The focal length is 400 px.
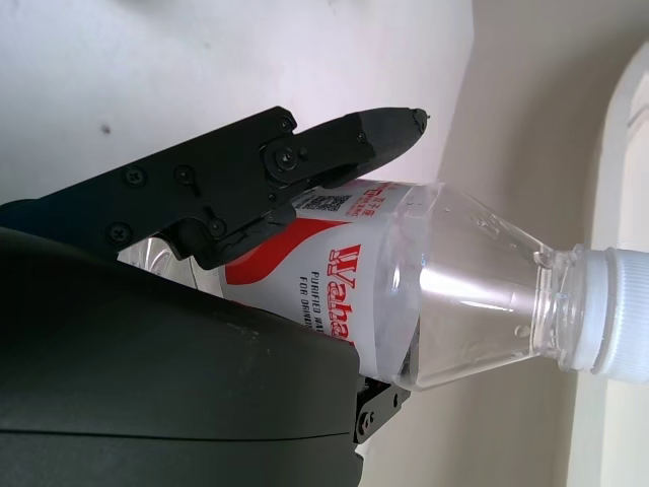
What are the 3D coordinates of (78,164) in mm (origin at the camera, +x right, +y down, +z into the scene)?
(-96, -30, 149)

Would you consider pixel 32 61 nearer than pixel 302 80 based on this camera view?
Yes

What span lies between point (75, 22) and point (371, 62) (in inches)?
11.40

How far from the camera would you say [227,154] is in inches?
3.17

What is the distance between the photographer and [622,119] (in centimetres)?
72.5

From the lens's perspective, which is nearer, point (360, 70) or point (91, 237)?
point (91, 237)

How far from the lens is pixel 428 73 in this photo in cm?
56.5

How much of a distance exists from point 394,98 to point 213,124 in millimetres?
301

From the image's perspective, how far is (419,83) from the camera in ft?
1.76

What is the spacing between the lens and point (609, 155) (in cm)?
71.0

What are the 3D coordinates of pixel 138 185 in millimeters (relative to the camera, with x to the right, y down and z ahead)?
(-35, -11, 71)

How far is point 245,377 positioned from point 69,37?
143 millimetres

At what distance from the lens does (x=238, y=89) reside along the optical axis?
221mm

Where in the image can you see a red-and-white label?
(335, 269)

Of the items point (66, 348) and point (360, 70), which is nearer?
point (66, 348)

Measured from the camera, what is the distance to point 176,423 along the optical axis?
0.190ft

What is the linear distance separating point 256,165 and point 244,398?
0.04 meters

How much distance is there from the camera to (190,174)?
76 mm
